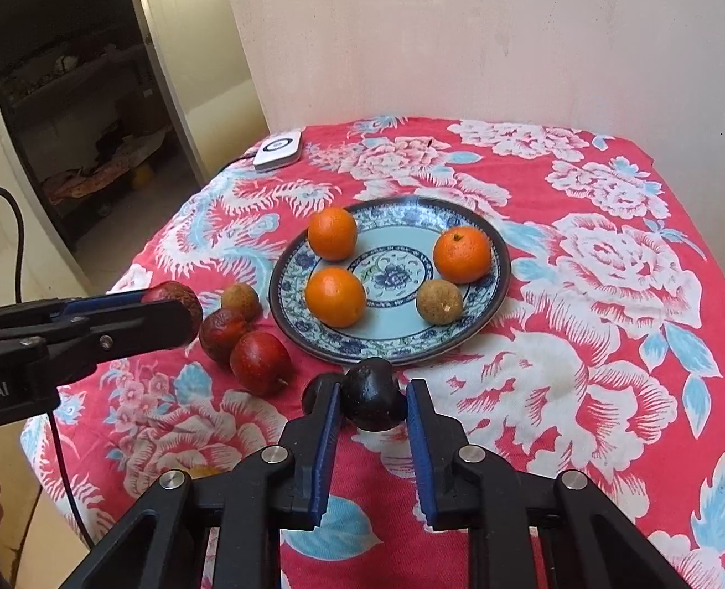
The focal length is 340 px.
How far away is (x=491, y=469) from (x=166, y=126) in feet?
10.894

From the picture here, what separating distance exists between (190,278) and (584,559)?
0.304 meters

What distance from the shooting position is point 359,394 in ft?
0.384

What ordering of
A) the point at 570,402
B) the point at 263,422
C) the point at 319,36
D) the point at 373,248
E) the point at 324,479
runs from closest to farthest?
1. the point at 324,479
2. the point at 570,402
3. the point at 263,422
4. the point at 373,248
5. the point at 319,36

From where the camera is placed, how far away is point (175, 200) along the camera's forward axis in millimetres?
1931

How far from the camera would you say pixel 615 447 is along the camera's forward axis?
0.111m

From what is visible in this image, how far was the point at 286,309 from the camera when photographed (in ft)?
0.665

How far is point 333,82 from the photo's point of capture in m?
0.421

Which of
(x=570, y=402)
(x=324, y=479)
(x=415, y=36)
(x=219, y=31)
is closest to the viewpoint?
(x=324, y=479)

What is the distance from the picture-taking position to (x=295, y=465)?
0.252 feet

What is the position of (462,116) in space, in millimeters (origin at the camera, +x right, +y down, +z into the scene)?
(134, -243, 404)

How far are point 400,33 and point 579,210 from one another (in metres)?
0.318

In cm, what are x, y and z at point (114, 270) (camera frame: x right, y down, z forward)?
(-138.6, -13.9, 153.2)

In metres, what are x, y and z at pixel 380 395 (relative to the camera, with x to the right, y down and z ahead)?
(0.006, 0.035, 0.115)

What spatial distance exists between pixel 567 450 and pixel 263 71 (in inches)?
22.55

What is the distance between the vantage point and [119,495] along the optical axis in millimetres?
136

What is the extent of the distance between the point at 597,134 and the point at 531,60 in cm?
13.4

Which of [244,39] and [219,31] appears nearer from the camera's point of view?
[244,39]

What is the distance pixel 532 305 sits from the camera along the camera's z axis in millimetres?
180

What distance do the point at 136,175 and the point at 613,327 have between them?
3.174m

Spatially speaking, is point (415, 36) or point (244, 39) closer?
point (415, 36)

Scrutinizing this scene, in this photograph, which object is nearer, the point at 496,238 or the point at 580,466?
the point at 580,466

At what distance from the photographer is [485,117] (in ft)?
1.289
